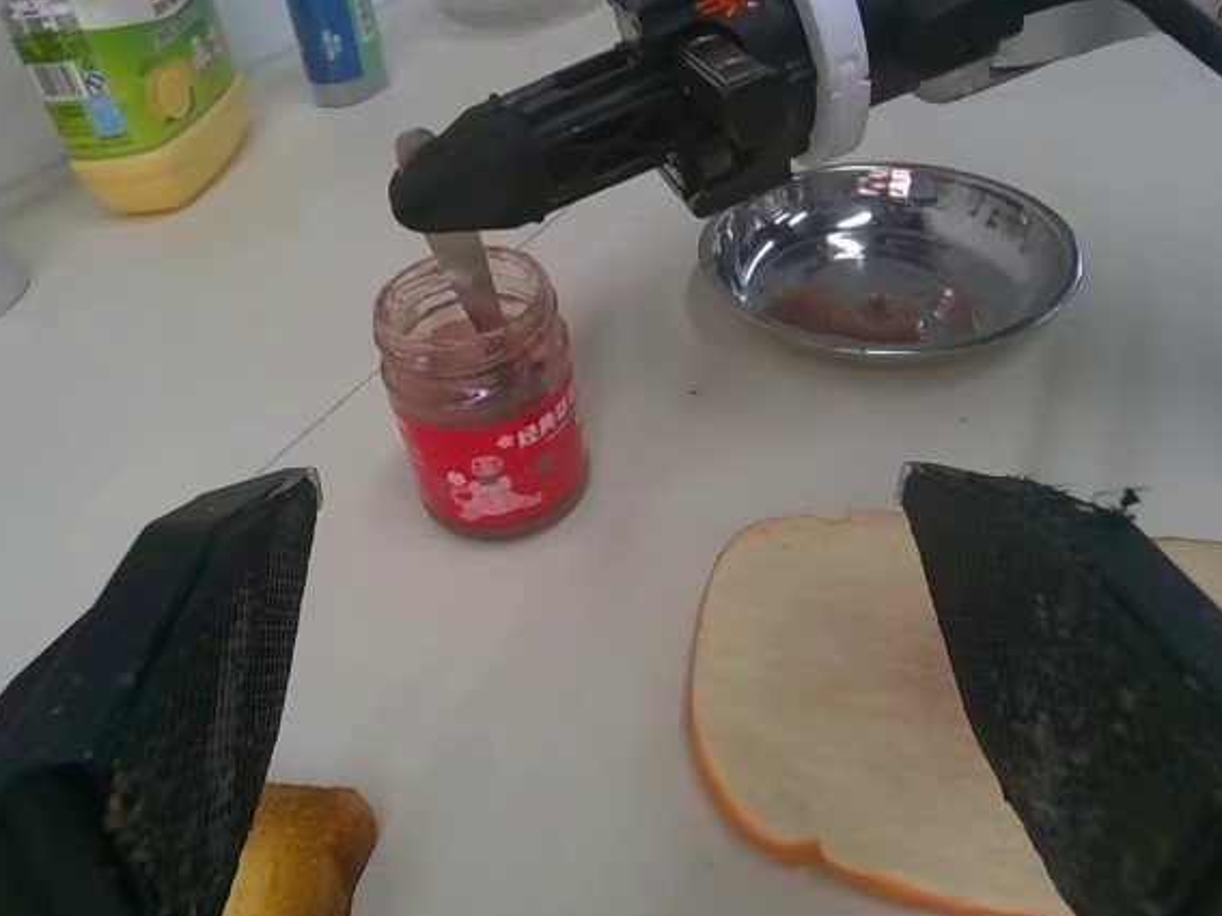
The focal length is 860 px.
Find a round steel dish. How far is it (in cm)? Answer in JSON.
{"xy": [897, 261], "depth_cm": 35.3}
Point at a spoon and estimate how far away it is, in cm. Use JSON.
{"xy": [464, 285], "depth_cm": 24.2}
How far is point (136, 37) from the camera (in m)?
0.449
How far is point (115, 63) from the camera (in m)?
0.442
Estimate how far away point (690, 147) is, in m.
0.213
